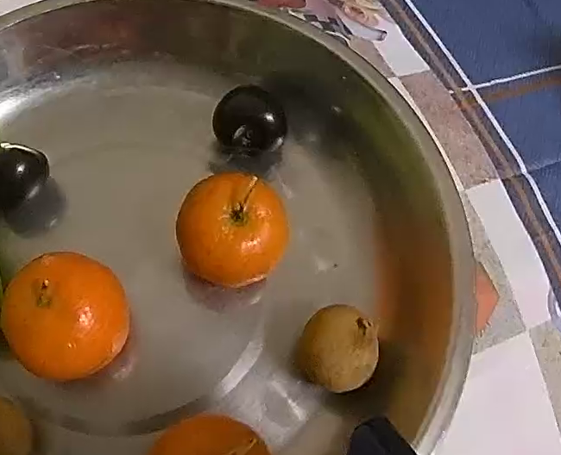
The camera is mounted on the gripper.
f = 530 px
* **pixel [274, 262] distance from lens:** 0.17 metres
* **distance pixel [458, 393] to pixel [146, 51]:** 0.18 metres
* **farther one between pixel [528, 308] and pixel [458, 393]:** pixel [528, 308]
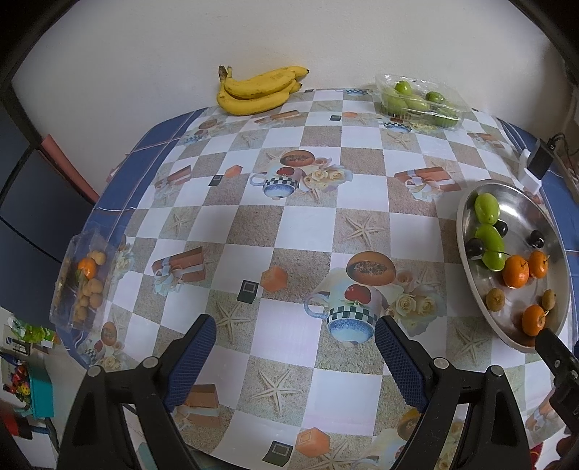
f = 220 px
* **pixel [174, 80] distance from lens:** 0.43 metres
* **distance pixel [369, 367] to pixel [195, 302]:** 0.20 metres
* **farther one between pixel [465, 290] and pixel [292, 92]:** pixel [292, 92]
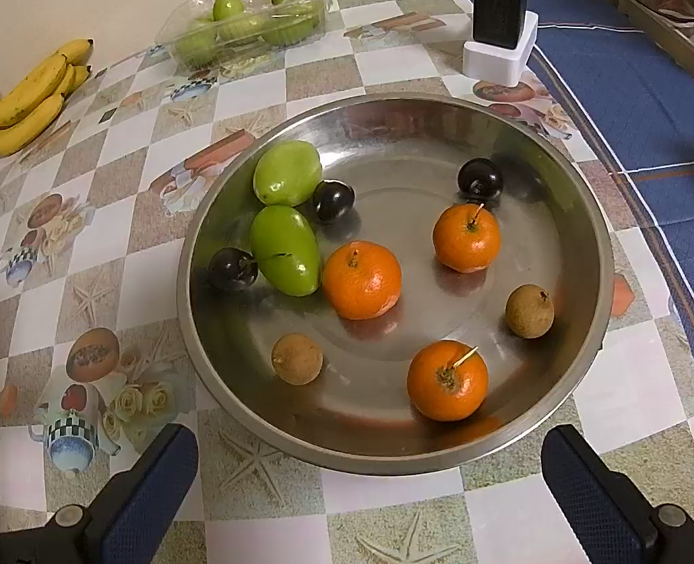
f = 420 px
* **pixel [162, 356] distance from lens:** 0.23 metres
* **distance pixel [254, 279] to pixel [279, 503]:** 0.12 metres
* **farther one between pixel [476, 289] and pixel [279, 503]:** pixel [476, 289]
